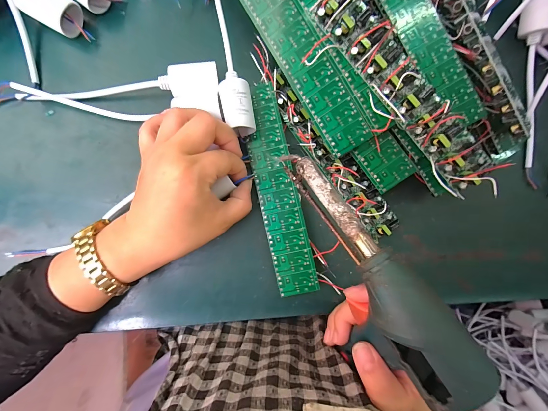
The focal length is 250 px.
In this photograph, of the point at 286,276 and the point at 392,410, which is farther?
the point at 286,276

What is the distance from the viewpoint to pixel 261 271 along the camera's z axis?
0.25 metres

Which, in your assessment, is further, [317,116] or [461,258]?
[461,258]

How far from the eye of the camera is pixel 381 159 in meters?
0.23

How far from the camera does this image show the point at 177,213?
172mm

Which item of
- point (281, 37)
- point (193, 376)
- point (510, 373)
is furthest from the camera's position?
point (510, 373)

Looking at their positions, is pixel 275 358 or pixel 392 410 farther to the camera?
pixel 275 358

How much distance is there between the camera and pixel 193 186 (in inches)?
6.63

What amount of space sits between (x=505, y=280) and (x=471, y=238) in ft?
0.19

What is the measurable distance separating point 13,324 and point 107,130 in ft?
0.56

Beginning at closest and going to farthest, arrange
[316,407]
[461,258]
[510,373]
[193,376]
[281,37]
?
[316,407], [193,376], [281,37], [461,258], [510,373]

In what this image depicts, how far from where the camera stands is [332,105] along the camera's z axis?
0.22m

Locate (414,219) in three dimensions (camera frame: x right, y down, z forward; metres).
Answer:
(0.150, 0.015, 0.265)

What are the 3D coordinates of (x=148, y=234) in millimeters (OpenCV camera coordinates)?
(-89, 21, 177)

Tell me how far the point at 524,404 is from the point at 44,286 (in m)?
0.83

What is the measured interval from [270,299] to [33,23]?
33.9 centimetres

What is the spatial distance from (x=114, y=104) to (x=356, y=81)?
22.2 centimetres

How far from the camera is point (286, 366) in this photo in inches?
7.99

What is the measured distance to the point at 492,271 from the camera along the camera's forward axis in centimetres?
27.0

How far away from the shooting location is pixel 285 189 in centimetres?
23.6

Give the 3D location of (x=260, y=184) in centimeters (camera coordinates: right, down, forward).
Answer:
(-1.3, -2.0, 23.8)

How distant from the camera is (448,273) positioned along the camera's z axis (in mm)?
264

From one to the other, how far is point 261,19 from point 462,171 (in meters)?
0.22
